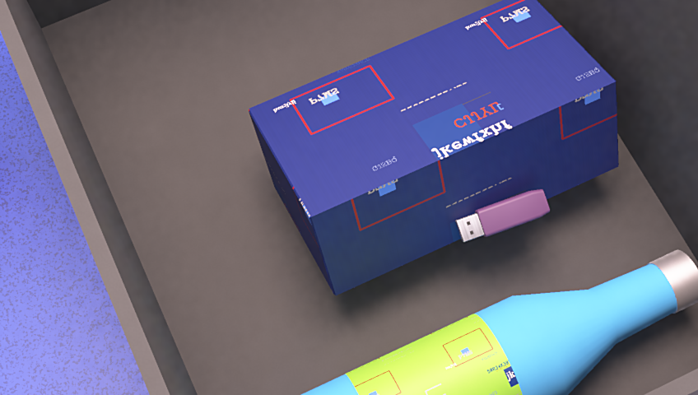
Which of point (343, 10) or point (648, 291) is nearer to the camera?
point (648, 291)

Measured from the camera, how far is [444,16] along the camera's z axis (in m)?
0.735

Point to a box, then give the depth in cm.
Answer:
[436, 137], 60.6 cm

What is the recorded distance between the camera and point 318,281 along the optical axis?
67.1 centimetres

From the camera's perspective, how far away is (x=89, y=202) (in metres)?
0.457

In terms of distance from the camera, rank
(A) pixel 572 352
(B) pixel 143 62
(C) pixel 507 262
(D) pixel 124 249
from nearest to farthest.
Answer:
(D) pixel 124 249, (A) pixel 572 352, (C) pixel 507 262, (B) pixel 143 62

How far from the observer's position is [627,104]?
0.670 m

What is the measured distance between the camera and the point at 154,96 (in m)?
0.719

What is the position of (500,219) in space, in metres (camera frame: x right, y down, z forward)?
(0.080, 0.012, 0.624)

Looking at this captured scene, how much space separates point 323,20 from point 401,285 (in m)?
0.180

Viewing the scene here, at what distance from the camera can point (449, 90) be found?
62.8cm

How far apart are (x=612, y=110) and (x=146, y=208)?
272mm

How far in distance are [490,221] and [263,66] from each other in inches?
7.38

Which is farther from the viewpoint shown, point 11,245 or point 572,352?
point 11,245

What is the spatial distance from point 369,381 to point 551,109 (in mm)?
167

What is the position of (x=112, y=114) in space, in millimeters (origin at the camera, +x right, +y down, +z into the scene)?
(-144, -50, 715)

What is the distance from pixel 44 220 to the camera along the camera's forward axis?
693 millimetres

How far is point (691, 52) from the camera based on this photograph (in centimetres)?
57.2
